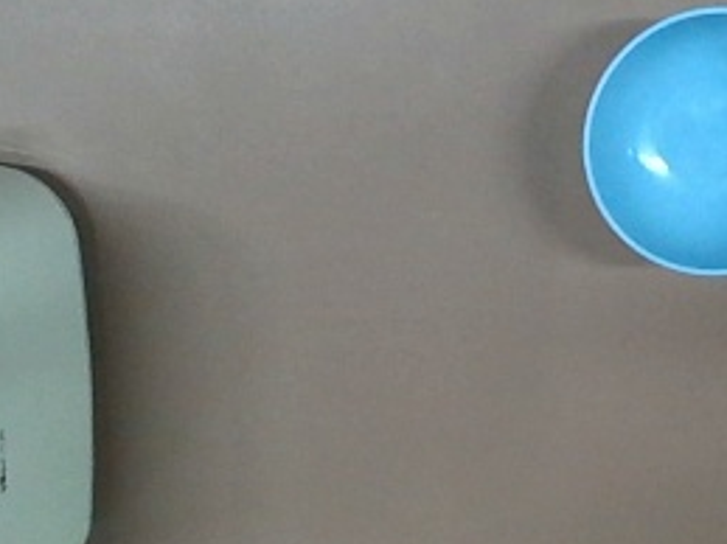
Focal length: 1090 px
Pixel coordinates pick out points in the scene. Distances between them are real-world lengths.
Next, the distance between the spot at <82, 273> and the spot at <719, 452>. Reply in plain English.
The actual distance between the spot at <82, 273> and the spot at <719, 452> is close to 37.9 cm.
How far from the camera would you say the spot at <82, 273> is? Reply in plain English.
The distance between the lens and the spot at <82, 273> is 63.9 cm.
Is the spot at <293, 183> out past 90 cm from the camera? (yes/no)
no
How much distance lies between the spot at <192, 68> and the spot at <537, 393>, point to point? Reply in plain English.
As the crow flies, the spot at <192, 68> to the spot at <537, 393> is 26.8 cm.
